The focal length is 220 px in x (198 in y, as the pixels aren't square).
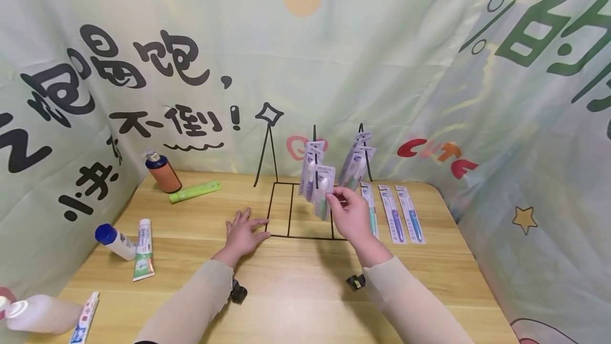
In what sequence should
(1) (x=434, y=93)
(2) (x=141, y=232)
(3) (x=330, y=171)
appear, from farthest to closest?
(2) (x=141, y=232) → (1) (x=434, y=93) → (3) (x=330, y=171)

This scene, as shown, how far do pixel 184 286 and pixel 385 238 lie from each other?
1.644 feet

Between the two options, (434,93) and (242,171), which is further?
(242,171)

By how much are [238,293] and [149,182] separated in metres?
0.50

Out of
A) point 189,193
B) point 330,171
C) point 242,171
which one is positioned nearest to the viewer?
point 330,171

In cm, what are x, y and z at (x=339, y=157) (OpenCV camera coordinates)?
(11.5, -5.0, 67.4)

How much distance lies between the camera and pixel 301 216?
0.68 m

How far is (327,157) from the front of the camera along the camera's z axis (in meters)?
0.70

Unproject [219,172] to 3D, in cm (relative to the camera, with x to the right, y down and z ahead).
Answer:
(-28.7, 0.2, 78.4)

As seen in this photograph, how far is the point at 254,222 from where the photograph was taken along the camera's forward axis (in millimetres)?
594

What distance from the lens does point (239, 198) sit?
2.319 feet

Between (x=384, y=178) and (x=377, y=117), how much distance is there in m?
0.30

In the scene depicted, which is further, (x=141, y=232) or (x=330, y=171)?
(x=141, y=232)

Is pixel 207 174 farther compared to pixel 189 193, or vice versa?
pixel 207 174

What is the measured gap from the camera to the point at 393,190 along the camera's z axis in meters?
0.76

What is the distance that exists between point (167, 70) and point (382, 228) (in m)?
0.70

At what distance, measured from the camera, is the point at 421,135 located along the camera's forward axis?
619 millimetres

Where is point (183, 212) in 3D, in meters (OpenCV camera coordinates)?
(-0.345, 0.130, 0.655)

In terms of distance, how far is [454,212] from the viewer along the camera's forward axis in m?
0.71

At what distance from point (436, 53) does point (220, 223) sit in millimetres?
678

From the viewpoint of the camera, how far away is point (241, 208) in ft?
2.21

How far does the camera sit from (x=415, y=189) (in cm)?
77.4

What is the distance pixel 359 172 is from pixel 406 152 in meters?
0.24
